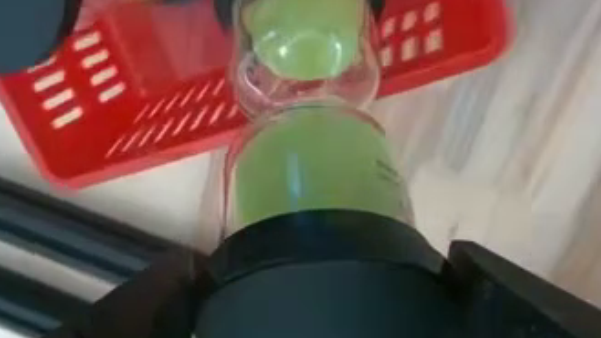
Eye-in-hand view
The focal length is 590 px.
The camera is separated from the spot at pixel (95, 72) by 21.5 cm.
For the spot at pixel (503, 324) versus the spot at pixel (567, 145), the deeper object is the spot at pixel (567, 145).
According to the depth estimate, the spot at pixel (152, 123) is 21.0 cm from the camera.
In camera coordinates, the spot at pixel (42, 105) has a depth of 19.6 cm.
